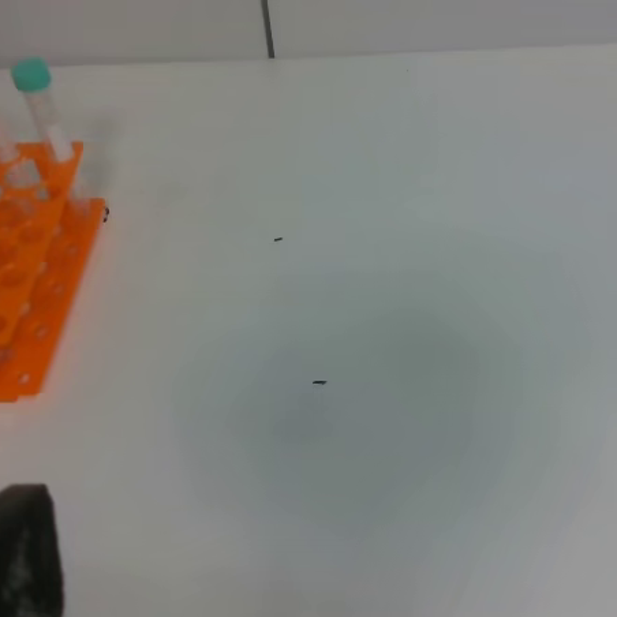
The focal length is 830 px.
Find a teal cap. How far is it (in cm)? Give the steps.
Pixel: (32, 75)
Opposite edges: (14, 81), (48, 70)
Size in the image = sqrt((48 - 14)**2 + (81 - 70)**2) = 36 px
Physical size ~ 2.0 cm
Distance from the camera = focal length * physical size / size in the image = 830 * 2.0 / 36 = 46.1 cm
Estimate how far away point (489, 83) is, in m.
0.663
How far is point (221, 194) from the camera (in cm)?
58.2
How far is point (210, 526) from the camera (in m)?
0.415
